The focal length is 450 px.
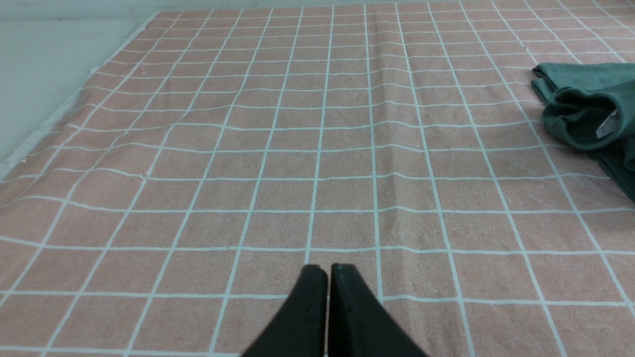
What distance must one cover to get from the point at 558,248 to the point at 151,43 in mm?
564

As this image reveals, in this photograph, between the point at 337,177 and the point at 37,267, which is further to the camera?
the point at 337,177

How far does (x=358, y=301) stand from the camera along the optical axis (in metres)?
0.09

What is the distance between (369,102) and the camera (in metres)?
0.46

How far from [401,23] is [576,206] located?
39.6 cm

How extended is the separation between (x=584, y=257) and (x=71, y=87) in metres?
0.56

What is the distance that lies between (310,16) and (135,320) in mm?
536

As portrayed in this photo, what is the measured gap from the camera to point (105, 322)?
274 millimetres

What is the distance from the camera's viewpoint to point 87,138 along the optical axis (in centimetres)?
44.0

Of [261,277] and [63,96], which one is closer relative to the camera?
[261,277]

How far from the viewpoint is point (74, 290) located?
29.4 centimetres

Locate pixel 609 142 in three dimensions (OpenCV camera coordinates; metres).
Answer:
(0.217, -0.032, 0.337)

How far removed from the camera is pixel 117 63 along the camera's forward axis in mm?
578

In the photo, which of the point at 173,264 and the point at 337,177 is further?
the point at 337,177

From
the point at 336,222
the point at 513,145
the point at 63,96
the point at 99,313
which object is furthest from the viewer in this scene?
the point at 63,96

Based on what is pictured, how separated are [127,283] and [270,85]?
0.29 metres

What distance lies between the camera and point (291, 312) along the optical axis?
0.292ft

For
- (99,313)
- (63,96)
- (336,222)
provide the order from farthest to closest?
(63,96) → (336,222) → (99,313)

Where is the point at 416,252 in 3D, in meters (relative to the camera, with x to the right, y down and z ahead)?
(0.066, 0.046, 0.304)

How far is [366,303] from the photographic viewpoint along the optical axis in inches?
3.65

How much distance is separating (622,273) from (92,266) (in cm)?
34.8

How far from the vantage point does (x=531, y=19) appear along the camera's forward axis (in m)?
0.62

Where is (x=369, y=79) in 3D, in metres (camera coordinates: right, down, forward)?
(0.056, -0.119, 0.507)
